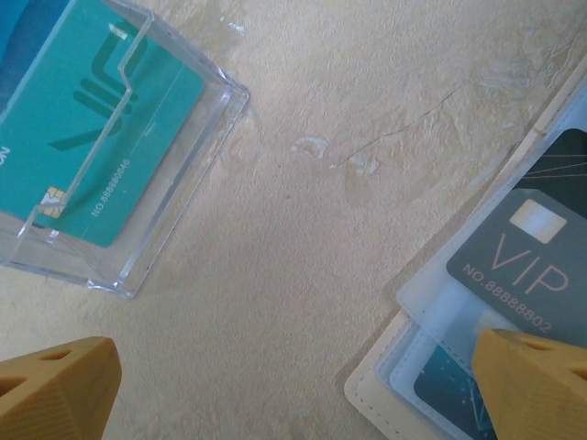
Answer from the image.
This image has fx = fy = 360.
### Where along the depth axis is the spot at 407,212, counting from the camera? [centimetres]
about 12.2cm

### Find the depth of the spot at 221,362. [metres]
about 0.133m

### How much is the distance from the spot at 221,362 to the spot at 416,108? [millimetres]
about 118mm

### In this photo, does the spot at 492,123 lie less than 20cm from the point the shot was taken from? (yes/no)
yes

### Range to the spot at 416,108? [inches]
about 5.1in

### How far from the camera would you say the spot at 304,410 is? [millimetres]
about 118mm

